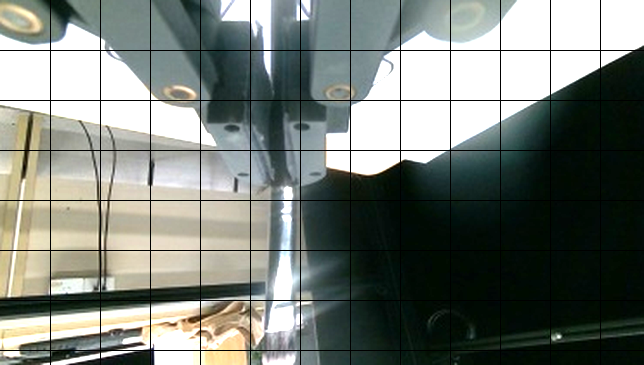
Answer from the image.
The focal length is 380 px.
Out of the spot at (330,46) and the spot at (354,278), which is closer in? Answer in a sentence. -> Between the spot at (354,278) and the spot at (330,46), the nearer to the camera turns out to be the spot at (330,46).
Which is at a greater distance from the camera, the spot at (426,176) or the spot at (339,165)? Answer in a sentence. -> Of the spot at (426,176) and the spot at (339,165), the one with the larger depth is the spot at (426,176).
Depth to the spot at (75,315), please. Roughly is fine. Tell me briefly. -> The depth of the spot at (75,315) is 87 cm.
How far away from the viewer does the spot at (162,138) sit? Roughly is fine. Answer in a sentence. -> The image puts the spot at (162,138) at a depth of 154 cm.
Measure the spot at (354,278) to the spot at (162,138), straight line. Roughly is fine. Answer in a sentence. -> The estimated distance from the spot at (162,138) to the spot at (354,278) is 96 cm.
